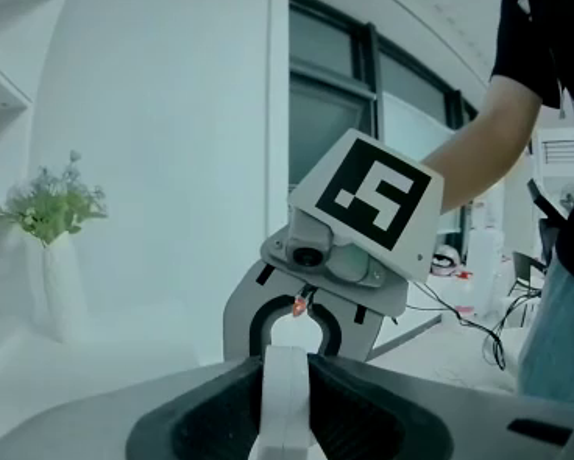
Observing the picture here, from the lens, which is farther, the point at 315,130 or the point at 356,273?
the point at 315,130

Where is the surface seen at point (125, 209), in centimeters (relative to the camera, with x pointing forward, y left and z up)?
(68.9, 53.7, 7.2)

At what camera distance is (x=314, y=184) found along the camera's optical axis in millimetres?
133

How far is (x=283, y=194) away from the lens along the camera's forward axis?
3.335ft

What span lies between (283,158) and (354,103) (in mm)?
1059

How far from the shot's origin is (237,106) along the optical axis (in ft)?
2.888

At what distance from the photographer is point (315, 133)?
5.039 ft

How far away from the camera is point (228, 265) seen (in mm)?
903

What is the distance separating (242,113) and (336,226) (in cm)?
92.2

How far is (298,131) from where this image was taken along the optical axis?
4.789ft

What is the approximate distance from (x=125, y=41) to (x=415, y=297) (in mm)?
2386

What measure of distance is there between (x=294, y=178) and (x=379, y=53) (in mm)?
1522

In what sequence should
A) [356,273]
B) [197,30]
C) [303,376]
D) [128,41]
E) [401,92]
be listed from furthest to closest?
[401,92] > [197,30] > [128,41] > [356,273] > [303,376]

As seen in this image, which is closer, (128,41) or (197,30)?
(128,41)

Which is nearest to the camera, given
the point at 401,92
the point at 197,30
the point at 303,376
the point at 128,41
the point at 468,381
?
the point at 303,376

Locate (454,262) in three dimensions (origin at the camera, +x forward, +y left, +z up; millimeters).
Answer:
(2110, -1697, -316)

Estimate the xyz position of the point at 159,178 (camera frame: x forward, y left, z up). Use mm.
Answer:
(745, 438, 182)

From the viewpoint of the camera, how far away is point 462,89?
8.089 ft

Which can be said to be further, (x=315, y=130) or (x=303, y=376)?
(x=315, y=130)

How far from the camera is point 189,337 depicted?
0.399 metres

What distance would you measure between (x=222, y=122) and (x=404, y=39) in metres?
2.179

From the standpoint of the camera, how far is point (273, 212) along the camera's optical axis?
1000 millimetres

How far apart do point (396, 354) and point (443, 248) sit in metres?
1.326
